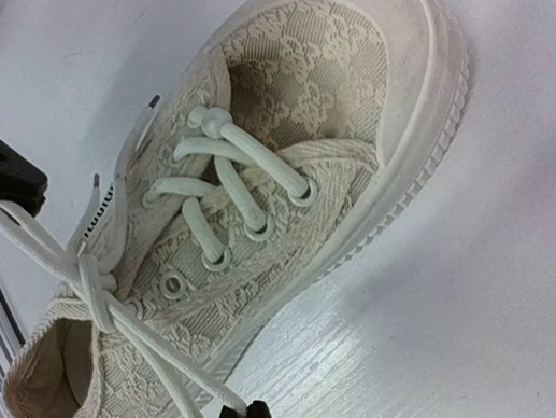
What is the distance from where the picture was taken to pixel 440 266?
136 mm

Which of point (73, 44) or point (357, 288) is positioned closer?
point (357, 288)

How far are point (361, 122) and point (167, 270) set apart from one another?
7.3 cm

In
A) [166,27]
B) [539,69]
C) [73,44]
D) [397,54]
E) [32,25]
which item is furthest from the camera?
[32,25]

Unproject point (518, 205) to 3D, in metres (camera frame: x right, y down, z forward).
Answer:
(0.094, -0.003, 0.124)

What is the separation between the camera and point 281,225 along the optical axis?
0.107m

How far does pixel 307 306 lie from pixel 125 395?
8.3 cm

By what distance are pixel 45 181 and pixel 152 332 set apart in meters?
0.060

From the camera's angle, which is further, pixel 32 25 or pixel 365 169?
pixel 32 25

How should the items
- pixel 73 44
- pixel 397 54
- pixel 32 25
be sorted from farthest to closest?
1. pixel 32 25
2. pixel 73 44
3. pixel 397 54

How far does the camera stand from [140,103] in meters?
0.200

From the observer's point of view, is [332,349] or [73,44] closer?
[332,349]

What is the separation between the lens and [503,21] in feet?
0.416

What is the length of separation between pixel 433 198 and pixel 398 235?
20 mm

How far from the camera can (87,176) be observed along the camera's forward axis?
21.6 cm

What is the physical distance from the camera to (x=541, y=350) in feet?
0.380

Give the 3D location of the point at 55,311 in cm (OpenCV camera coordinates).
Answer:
(-8.1, 3.7, 11.5)

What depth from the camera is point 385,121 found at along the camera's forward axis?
100 mm

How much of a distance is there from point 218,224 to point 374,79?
63 millimetres

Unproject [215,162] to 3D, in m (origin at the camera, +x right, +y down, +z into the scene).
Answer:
(-0.019, -0.015, 0.114)

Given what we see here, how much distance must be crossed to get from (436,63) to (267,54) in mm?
57

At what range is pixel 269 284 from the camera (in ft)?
0.357

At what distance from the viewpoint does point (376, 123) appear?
0.102m
